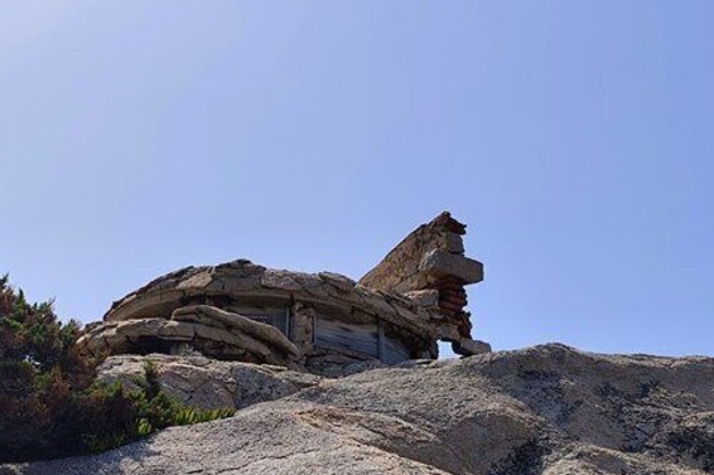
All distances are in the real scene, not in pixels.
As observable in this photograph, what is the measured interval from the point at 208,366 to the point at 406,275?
33.6 ft

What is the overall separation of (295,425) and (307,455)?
0.72 metres

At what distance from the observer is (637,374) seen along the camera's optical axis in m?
8.70

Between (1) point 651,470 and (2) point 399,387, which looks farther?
(2) point 399,387

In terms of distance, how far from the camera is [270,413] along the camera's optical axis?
7.61 m

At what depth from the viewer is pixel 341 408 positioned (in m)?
8.03

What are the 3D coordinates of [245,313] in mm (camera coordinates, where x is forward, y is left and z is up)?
(14766, 1634, -1109)

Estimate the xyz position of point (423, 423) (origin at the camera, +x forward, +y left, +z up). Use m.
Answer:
(7.73, -0.50, -1.42)

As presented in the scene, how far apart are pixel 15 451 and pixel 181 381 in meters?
2.23

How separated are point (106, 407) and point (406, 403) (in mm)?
2375

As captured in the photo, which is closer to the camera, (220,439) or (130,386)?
(220,439)

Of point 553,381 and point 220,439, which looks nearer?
point 220,439

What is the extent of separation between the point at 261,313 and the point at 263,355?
1.88 m

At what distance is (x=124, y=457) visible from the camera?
7086 millimetres

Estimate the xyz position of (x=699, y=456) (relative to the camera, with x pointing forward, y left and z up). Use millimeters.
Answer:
(7442, -2460, -1584)

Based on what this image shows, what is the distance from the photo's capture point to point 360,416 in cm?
774

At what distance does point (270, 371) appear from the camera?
10418 mm

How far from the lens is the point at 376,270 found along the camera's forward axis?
22.4 metres

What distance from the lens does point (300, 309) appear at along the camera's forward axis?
14.8 metres

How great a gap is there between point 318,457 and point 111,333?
703cm

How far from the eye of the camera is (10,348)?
7.86m
